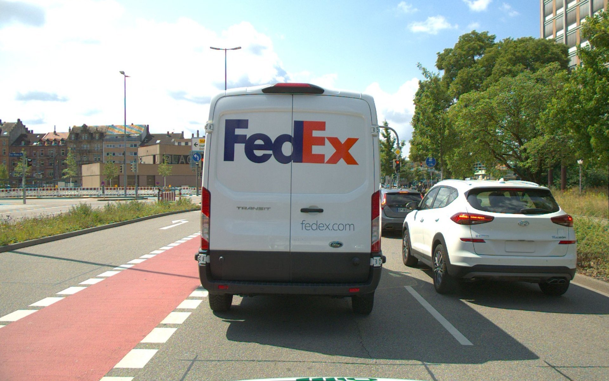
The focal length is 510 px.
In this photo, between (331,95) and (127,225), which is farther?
(127,225)

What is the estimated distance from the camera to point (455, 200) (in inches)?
298

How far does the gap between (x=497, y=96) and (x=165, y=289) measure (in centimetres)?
2801

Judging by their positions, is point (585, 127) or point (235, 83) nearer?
point (235, 83)

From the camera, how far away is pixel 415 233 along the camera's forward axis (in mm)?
9568

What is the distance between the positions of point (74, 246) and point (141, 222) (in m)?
7.59

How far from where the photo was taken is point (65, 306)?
21.2ft

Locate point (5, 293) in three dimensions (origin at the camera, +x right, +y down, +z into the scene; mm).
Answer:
(-4228, 1409, 7123)

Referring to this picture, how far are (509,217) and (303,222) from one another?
123 inches

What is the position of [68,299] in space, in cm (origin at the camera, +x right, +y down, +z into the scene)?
(-318, 141, 675)

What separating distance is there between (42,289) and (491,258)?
6389 mm

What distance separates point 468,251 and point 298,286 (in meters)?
2.89

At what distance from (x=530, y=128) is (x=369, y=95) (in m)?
28.9

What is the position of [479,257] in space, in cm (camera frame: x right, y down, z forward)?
(228, 90, 687)

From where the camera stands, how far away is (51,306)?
6.28m

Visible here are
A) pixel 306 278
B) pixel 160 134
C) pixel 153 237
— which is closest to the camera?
pixel 306 278

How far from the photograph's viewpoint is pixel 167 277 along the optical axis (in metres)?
8.60

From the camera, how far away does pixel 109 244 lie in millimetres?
12834

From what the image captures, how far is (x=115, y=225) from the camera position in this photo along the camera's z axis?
1745cm

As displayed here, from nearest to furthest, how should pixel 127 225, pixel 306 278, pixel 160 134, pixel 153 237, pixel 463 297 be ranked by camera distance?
pixel 306 278
pixel 463 297
pixel 153 237
pixel 127 225
pixel 160 134

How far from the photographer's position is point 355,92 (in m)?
5.47

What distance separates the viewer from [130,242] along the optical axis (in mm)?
13181

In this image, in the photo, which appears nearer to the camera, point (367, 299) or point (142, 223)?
point (367, 299)
